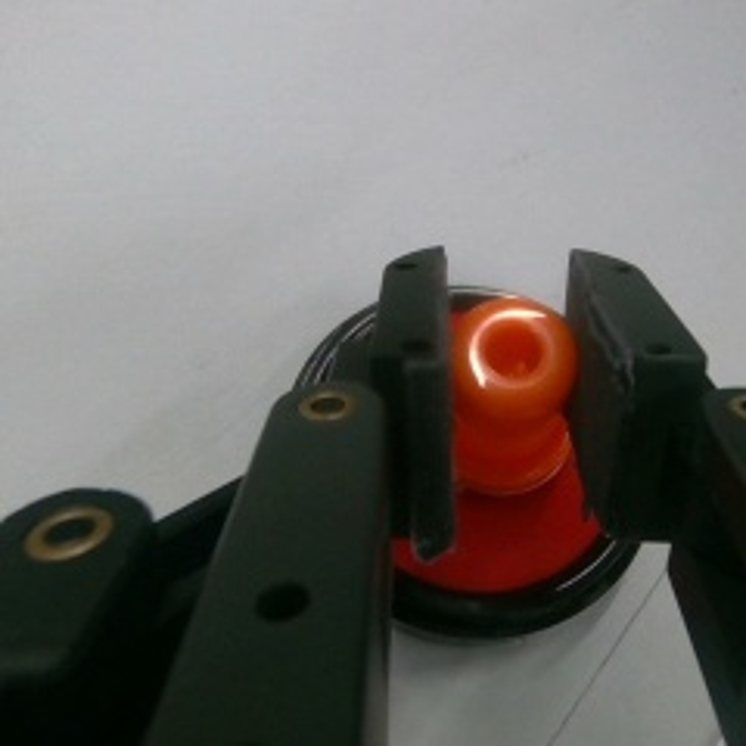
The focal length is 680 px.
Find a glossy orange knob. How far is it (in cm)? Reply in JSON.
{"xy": [511, 343], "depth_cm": 10.1}
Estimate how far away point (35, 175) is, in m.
0.149
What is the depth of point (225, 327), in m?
0.137
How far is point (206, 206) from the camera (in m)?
0.152
